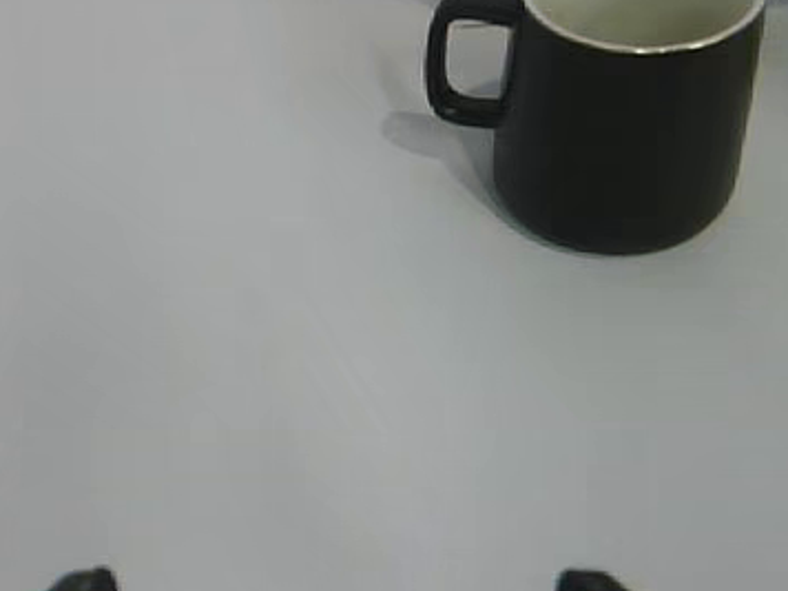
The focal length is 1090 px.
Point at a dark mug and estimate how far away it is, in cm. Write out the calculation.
Pixel: (636, 18)
Edge pixels: (425, 55), (749, 106)
Size in pixels = √((749 − 425)² + (106 − 55)²) = 328 px
Real size ≈ 11.6 cm
Depth = focal length × real size ÷ size in pixels = 1090 × 11.6 ÷ 328 = 38.5 cm
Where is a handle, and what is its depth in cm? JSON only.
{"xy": [496, 7], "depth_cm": 38.2}
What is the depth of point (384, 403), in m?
0.359
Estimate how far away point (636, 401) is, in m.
0.351
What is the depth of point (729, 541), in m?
0.315
